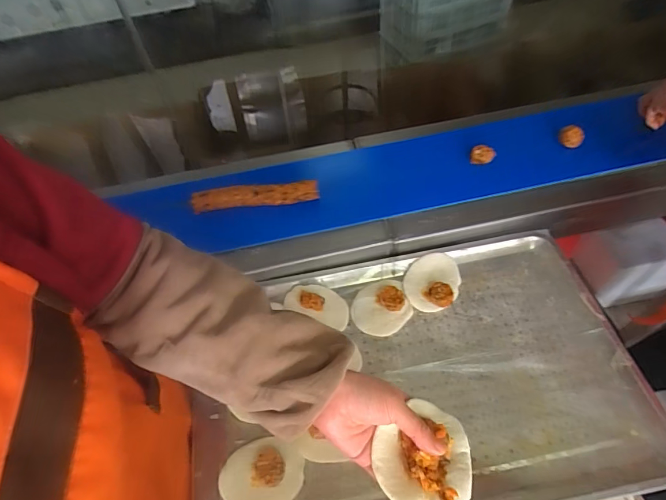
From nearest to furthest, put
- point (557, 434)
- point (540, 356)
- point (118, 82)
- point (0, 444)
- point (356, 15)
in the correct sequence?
point (0, 444)
point (557, 434)
point (540, 356)
point (356, 15)
point (118, 82)

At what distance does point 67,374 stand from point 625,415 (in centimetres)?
63.1

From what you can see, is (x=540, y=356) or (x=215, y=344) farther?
(x=540, y=356)

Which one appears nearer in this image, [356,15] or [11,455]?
[11,455]

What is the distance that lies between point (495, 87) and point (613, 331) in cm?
143.5

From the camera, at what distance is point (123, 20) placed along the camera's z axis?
1.642m

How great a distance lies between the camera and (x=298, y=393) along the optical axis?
1.025 feet

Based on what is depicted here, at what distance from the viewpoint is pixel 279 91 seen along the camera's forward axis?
1.797 m

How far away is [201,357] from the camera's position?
1.023 feet

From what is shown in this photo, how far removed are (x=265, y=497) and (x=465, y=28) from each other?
6.437 ft

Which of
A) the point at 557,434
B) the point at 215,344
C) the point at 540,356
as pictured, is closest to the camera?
the point at 215,344

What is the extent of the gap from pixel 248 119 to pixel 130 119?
464 millimetres

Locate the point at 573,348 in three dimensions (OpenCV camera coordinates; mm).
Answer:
(354, 145, 566)

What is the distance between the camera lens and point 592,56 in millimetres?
1507

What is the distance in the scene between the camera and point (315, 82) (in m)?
1.734

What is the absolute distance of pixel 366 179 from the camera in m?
0.770

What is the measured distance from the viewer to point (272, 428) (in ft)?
1.084

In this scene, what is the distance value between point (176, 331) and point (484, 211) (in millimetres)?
553

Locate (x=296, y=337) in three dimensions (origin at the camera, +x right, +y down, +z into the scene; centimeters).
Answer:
(-3.1, 7.6, 33.5)

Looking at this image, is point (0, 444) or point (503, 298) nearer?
point (0, 444)

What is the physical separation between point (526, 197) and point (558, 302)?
0.193m

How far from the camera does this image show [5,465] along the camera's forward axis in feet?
0.595

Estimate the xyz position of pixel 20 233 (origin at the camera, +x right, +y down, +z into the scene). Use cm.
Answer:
(-18.0, -0.9, 22.2)
